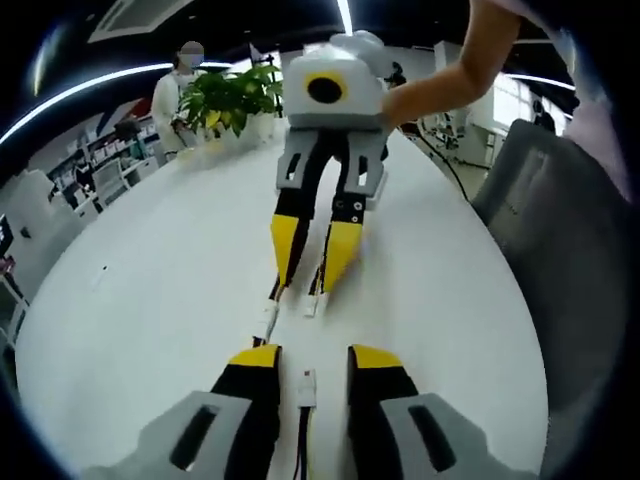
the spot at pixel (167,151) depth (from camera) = 1038 mm
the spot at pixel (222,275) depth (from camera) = 201 mm
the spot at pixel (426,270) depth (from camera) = 181 mm
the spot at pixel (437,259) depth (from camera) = 189 mm
